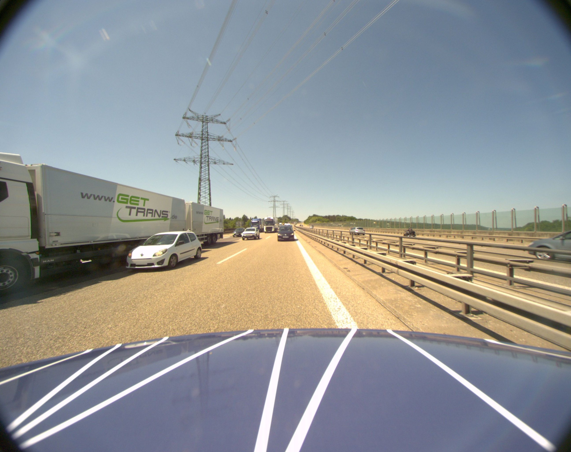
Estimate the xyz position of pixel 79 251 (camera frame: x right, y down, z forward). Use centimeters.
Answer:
(-803, 88, 778)

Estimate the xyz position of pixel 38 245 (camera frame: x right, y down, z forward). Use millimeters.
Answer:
(-7358, 526, 5946)

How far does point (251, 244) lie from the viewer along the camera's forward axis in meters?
19.1

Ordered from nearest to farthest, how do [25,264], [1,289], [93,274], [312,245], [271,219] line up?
[1,289] < [25,264] < [93,274] < [312,245] < [271,219]

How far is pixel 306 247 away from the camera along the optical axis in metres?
15.0

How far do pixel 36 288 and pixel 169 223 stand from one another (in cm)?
633

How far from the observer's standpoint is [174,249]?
27.2ft

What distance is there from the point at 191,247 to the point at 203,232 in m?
7.70

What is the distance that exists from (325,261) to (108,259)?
360 inches

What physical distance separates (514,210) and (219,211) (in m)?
31.7

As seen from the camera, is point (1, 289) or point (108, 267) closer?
point (1, 289)

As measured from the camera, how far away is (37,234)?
229 inches

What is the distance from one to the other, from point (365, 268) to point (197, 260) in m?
8.01

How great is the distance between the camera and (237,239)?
27056mm

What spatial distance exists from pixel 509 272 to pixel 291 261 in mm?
6940

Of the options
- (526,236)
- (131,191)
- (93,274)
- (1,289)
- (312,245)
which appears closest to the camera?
(1,289)

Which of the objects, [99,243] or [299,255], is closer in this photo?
[99,243]

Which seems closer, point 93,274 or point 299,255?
point 93,274

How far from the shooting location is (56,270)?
6.50 meters

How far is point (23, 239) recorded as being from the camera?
5.54 meters

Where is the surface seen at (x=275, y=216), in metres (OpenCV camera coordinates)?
(-2.90, -2.90, 50.77)

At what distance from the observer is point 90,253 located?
816cm

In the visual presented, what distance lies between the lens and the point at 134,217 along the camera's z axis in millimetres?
9431
